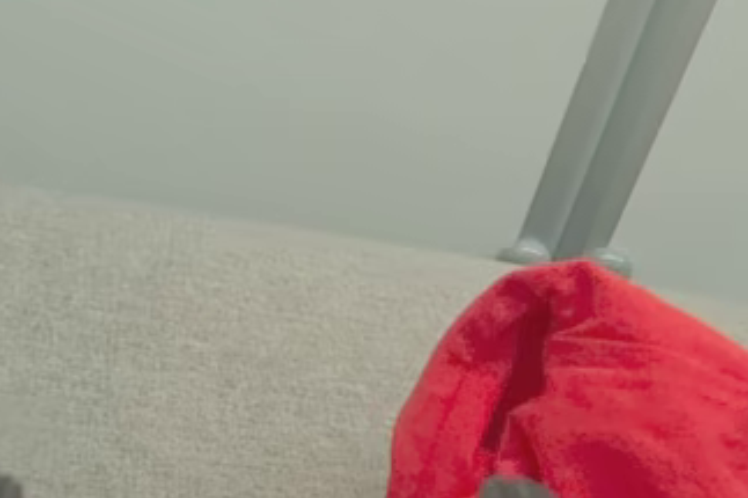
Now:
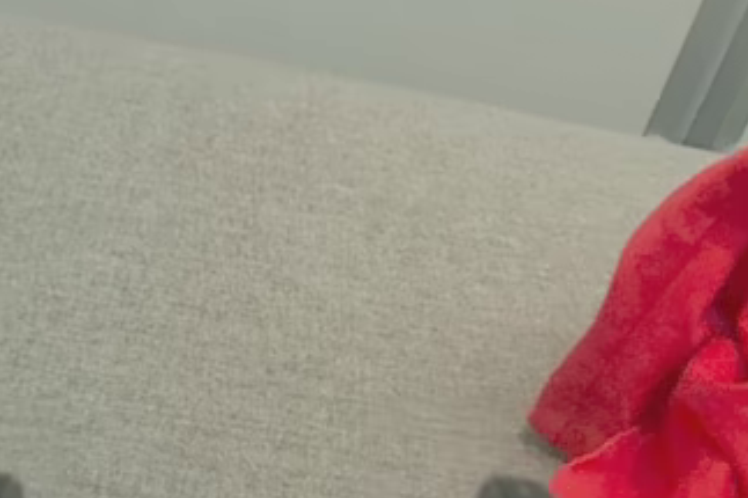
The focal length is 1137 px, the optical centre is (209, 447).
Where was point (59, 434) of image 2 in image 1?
out of view
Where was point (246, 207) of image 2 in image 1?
[99, 369]
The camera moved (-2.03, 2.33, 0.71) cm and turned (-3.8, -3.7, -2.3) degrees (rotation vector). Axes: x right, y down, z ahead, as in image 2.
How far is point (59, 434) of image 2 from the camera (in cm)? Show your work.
In image 1: out of view, so can't triangulate
Estimated depth: about 24.5 cm
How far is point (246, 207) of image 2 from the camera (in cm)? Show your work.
In image 1: (99, 369)
Lens distortion: small
With the camera's turn undone = (99, 369) rotated by (3.8, 3.7, 2.3) degrees = (177, 290)
Disparity in y = 290 - 207 = 83 px
Pixels from centre = 290 - 447 = -157 px
Depth = (focal length * move down - pixels from centre * move ahead) / disparity = (1137 * 2.33 - (-157) * 0.71) / 83 = (2649.21 - (-111.47)) / 83 = 2760.68 / 83 = 33.3 cm
